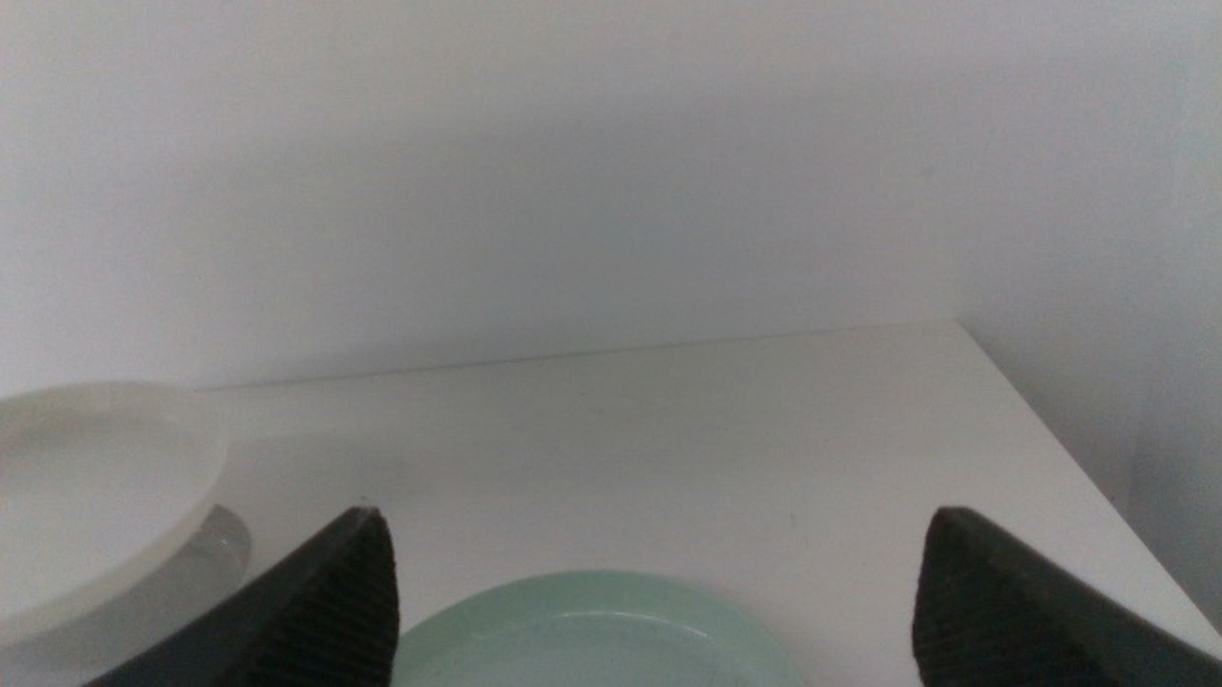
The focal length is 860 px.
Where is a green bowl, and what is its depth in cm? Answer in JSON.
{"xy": [602, 640], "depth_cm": 37.5}
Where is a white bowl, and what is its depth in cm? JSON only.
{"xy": [96, 487], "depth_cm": 43.7}
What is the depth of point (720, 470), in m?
0.495
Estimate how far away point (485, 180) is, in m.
0.611
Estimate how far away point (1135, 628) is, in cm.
8.4
